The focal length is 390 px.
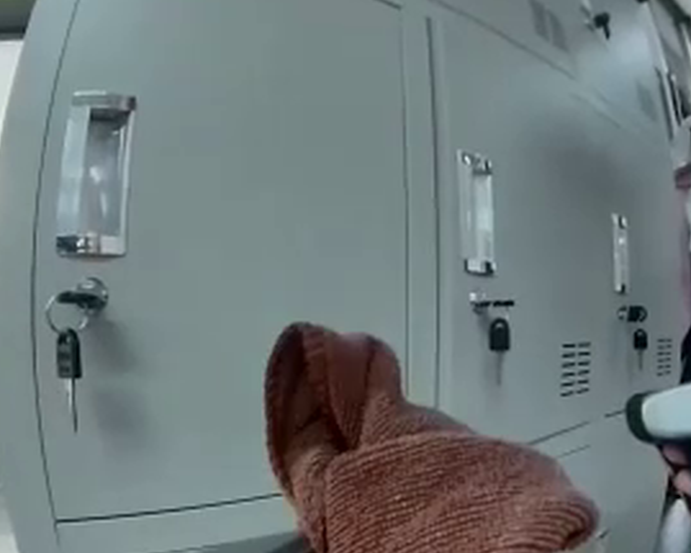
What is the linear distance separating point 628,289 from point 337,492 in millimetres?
556

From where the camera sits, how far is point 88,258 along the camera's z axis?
0.689 feet

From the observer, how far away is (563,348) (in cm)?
38.6

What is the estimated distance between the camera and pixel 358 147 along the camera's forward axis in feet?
0.982

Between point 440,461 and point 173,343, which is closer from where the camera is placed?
point 440,461

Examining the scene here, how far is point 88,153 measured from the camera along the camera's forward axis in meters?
0.215

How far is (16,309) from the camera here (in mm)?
188

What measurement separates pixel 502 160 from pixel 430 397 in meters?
0.240

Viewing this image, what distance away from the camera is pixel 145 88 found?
0.236m

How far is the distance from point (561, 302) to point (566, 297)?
0.012 meters

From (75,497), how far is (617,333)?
0.596m

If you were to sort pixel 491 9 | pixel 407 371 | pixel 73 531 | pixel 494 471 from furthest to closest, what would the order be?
pixel 491 9 → pixel 407 371 → pixel 73 531 → pixel 494 471

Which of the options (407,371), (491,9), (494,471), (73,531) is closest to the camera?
(494,471)

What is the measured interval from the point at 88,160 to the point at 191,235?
0.080m

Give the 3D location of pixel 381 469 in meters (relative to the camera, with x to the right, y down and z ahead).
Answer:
(0.008, 0.043, 0.080)

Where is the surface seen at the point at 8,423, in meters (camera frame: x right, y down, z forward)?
(-0.201, 0.078, 0.176)

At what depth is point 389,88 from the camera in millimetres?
319

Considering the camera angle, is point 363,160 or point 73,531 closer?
point 73,531

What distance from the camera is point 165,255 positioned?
23.1 centimetres

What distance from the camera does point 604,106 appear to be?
1.632ft

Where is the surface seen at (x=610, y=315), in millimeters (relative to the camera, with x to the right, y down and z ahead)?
(340, 39, 442)

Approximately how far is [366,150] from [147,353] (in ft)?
0.703

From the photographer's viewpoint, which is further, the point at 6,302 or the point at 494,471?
the point at 6,302
